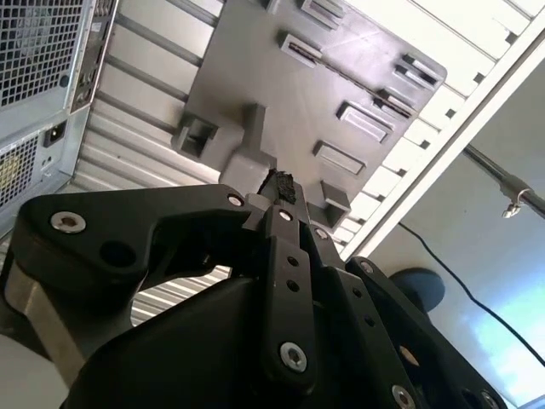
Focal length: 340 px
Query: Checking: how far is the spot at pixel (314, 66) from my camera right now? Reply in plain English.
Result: The camera sees the spot at pixel (314, 66) at a depth of 301 mm.
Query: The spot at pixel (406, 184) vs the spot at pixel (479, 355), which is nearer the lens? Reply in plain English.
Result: Between the spot at pixel (406, 184) and the spot at pixel (479, 355), the one more in the foreground is the spot at pixel (406, 184).
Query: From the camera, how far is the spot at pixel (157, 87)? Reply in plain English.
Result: The spot at pixel (157, 87) lies at roughly 340 mm from the camera.
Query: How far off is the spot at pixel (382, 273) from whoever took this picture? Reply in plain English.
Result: Along the camera's viewing axis, the spot at pixel (382, 273) is 115 mm out.
